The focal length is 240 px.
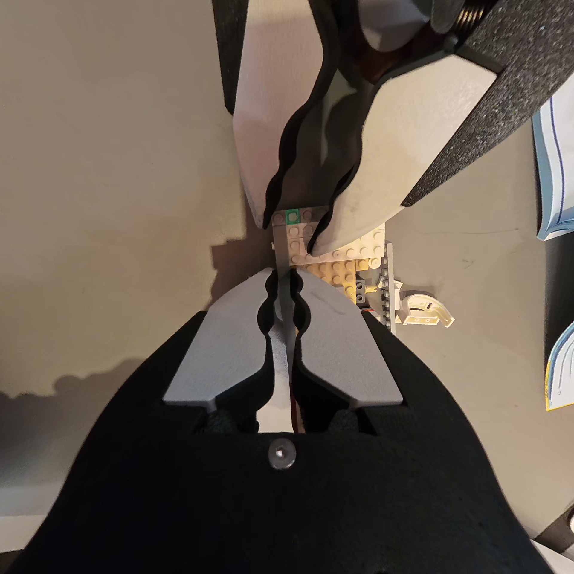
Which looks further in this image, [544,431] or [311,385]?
[544,431]

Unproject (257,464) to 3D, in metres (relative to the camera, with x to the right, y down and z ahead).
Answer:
(-0.006, 0.036, 0.048)

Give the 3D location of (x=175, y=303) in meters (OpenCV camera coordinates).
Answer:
(-0.080, 0.012, 0.172)

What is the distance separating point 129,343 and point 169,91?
16.7cm

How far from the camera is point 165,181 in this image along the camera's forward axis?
149 mm

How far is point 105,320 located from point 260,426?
147 mm

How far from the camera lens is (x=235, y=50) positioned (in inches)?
3.07

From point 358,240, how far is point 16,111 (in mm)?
208

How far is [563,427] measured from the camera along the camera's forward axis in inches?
8.47

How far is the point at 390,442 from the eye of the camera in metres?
0.052

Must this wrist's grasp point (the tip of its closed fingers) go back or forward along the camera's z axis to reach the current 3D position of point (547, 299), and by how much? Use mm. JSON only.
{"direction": "forward", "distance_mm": 35}

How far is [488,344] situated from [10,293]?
353 millimetres

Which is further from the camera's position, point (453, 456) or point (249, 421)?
point (249, 421)

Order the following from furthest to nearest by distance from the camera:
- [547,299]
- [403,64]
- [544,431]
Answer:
1. [544,431]
2. [547,299]
3. [403,64]

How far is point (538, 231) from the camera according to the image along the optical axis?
0.165 m

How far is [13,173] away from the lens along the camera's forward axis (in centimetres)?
14.5

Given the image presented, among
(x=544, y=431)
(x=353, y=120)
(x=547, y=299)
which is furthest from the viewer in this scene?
(x=544, y=431)

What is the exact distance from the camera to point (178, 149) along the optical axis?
145 millimetres

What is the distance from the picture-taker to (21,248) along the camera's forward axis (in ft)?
0.518

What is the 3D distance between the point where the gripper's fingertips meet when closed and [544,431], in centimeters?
28.0

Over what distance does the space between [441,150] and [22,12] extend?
21.5 centimetres

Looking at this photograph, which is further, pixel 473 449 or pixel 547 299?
pixel 547 299

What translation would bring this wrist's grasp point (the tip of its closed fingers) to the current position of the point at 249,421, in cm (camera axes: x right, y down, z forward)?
(-3.0, 11.8, 5.3)

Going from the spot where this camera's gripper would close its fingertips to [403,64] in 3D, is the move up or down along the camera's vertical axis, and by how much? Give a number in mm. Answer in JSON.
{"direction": "up", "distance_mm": 54}

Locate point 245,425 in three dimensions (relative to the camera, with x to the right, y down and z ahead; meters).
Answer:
(-0.034, 0.114, 0.199)

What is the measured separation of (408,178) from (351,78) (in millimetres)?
96

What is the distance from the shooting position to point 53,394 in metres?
0.190
